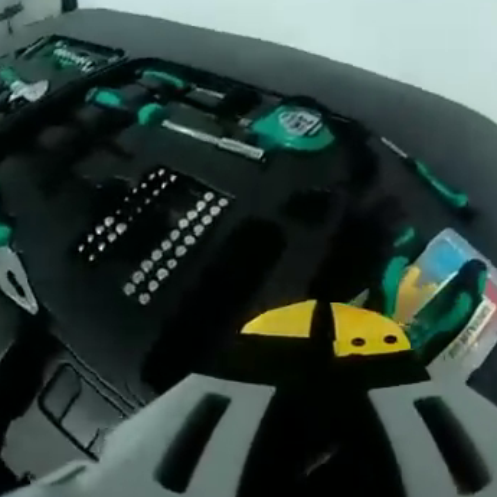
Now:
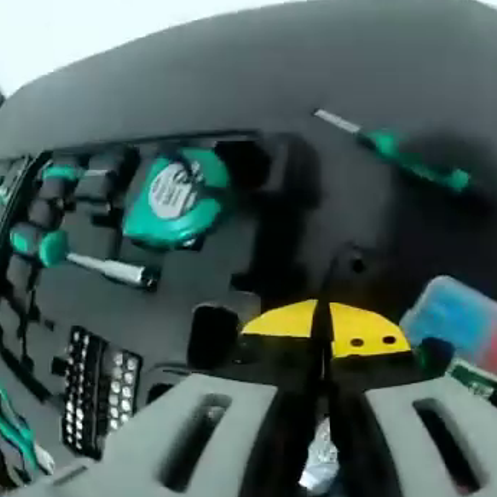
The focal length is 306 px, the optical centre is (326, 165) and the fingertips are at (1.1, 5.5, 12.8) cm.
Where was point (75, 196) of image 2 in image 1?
[185, 96]
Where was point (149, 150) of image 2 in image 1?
[268, 98]
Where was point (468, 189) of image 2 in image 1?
[465, 206]
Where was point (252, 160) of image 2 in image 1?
[354, 133]
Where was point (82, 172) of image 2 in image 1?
[194, 86]
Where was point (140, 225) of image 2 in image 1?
[264, 130]
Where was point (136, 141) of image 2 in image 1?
[256, 89]
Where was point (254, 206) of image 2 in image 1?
[353, 153]
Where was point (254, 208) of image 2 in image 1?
[353, 154]
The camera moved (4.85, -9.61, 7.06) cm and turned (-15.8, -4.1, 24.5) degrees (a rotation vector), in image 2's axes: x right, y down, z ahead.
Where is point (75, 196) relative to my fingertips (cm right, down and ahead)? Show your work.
Match in image 1: (185, 96)
Lens distortion: too large to triangulate
Estimated depth ≈ 17.0 cm
Right of the camera ≈ -18.7 cm
Down from the camera ≈ 2.3 cm
From the fingertips = (right, down, depth) − fingertips = (-18.7, 2.3, 17.0) − (1.1, 5.5, 12.8) = (-19.8, -3.2, 4.2) cm
Would closing now pinch that exact spot? no
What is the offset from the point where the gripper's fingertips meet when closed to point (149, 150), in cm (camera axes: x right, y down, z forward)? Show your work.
Match in image 1: (268, 98)
Lens distortion: large, but it has little effect on this depth
Without the rotation = (268, 98) rotated by (15.8, 4.1, -24.5) degrees = (243, 35)
Parallax in y = 35 − 150 = -115 px
Pixels from centre = 35 − 165 = -130 px
Depth = (focal length × move down − pixels from centre × move ahead) / parallax = (306 × (-9.61) − (-130) × 7.06) / (-115) = (-2940.66 − (-917.8)) / (-115) = -2022.86 / (-115) = 17.6 cm
Right of the camera ≈ -11.6 cm
Down from the camera ≈ -1.0 cm
From the fingertips = (right, down, depth) − fingertips = (-11.6, -1.0, 17.6) − (1.1, 5.5, 12.8) = (-12.7, -6.5, 4.8) cm
Would closing now pinch that exact spot? no
